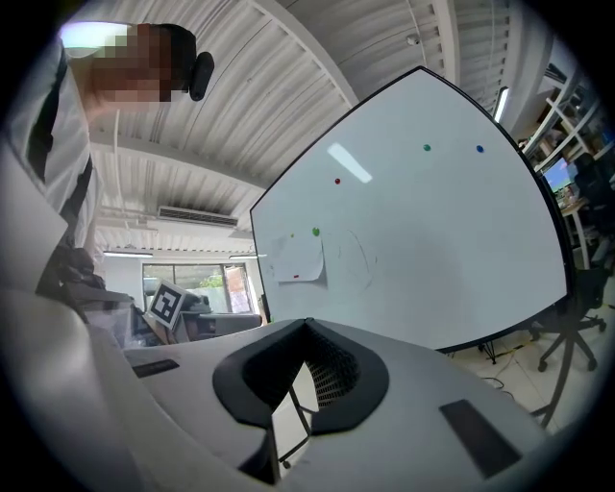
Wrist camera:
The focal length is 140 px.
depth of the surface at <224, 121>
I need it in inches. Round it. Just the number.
48
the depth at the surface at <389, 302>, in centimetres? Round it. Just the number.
39
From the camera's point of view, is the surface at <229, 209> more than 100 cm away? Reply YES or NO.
YES
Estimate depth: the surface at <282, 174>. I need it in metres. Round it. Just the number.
0.77
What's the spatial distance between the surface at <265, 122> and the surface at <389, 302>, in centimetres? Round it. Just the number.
209
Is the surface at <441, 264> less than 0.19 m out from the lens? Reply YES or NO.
NO
